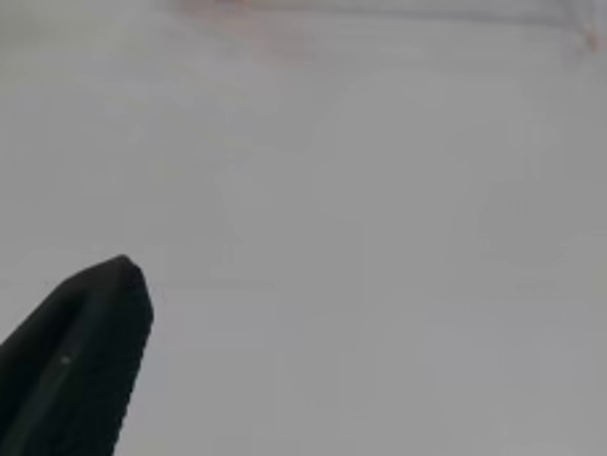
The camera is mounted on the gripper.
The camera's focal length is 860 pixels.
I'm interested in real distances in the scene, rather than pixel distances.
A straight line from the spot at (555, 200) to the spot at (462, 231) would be 0.050 m long.
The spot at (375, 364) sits 0.304 m from the camera.
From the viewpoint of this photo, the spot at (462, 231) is 0.360 m away.
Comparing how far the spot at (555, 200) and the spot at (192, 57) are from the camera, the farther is the spot at (192, 57).
